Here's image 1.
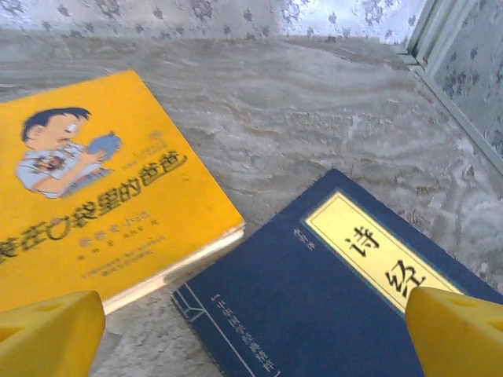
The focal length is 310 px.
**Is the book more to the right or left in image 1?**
left

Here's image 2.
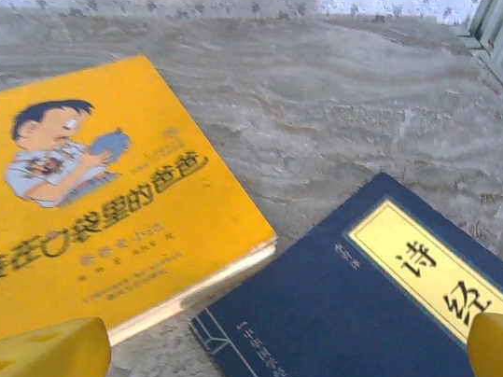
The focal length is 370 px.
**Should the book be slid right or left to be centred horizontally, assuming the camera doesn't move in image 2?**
right

